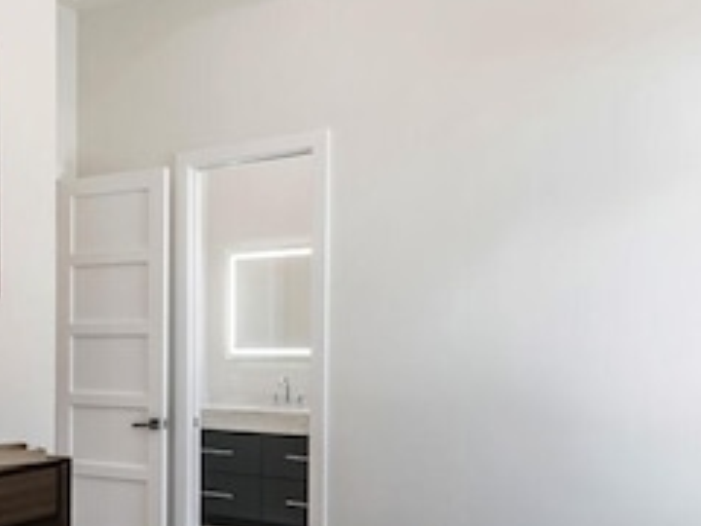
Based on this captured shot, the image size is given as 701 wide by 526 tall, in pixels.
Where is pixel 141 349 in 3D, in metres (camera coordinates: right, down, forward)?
(-1.12, 0.46, 4.18)

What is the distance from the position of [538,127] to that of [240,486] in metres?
2.96

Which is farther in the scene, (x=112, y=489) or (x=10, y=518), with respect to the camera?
(x=112, y=489)

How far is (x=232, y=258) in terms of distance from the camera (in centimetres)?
577

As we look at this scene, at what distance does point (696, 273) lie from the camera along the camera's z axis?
332 centimetres

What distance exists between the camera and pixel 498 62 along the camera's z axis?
368cm

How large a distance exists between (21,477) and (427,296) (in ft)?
6.22

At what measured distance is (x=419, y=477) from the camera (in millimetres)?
3671

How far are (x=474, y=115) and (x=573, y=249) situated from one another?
2.36 feet

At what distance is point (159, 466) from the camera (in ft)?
13.3

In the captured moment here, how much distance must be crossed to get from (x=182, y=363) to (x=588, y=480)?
2001mm

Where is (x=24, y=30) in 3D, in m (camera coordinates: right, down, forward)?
(-1.35, -0.95, 3.22)

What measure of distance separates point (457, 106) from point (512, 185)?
17.2 inches

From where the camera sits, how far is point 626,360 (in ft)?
11.1

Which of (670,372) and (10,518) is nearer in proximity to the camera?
(10,518)

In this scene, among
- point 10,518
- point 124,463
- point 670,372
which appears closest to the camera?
point 10,518

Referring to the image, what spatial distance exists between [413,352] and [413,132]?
38.8 inches

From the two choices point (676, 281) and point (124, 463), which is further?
point (124, 463)

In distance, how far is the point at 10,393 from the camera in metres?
3.05

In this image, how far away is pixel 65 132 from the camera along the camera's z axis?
4586mm

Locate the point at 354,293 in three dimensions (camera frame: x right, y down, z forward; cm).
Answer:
(-1, 15, 386)

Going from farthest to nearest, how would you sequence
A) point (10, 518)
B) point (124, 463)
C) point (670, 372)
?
point (124, 463)
point (670, 372)
point (10, 518)

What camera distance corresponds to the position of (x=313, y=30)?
4.06m
